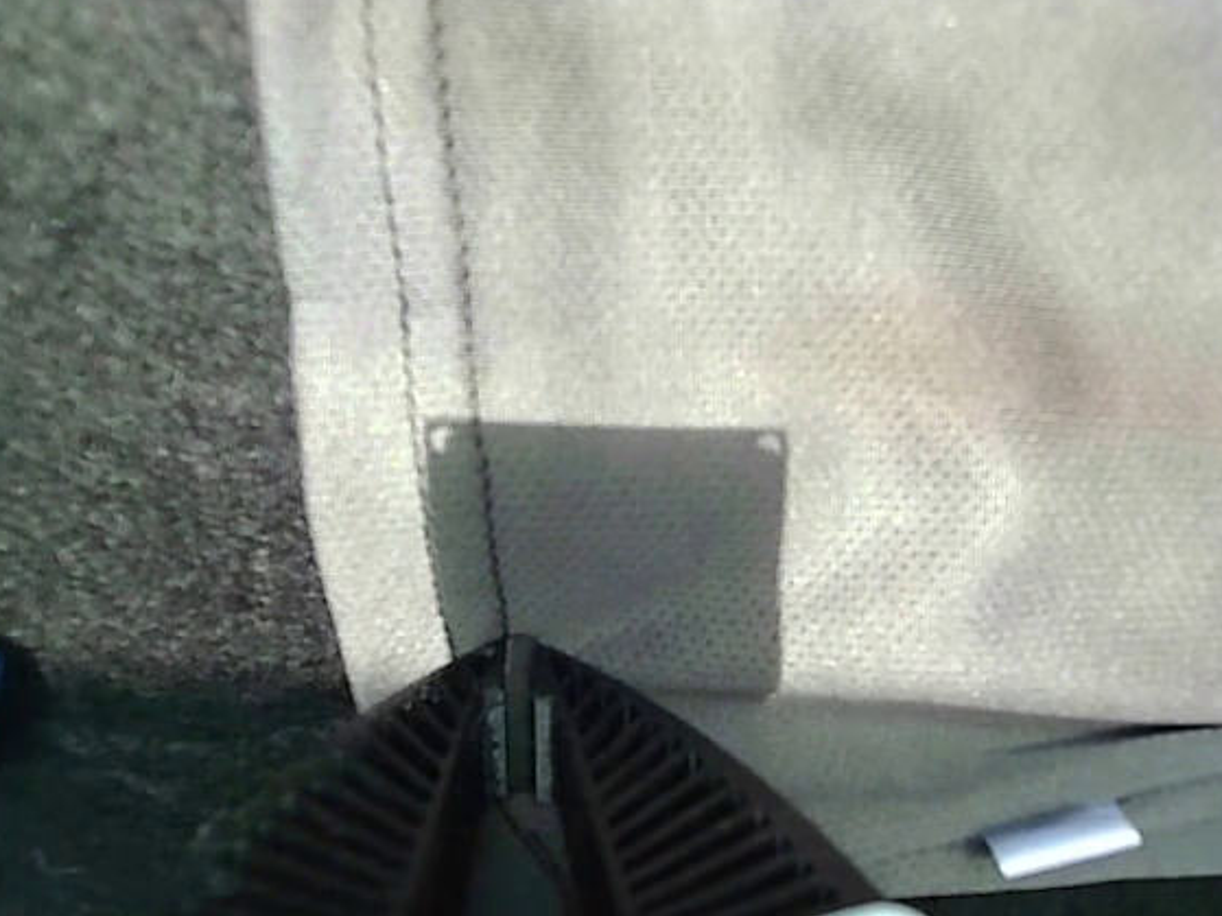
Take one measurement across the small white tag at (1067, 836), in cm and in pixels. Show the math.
Real size ~ 2.0 cm
Edges: (993, 856), (1129, 821)
Size in the image = sqrt((1129 - 993)**2 + (856 - 821)**2) = 140 px
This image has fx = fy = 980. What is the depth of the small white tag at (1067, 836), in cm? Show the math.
Distance from the camera = focal length * real size / size in the image = 980 * 2.0 / 140 = 14.0 cm
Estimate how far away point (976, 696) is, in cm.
13.0
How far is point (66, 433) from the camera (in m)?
0.12
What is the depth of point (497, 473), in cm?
11.6
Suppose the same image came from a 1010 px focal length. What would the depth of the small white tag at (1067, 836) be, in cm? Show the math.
Distance from the camera = focal length * real size / size in the image = 1010 * 2.0 / 140 = 14.4 cm
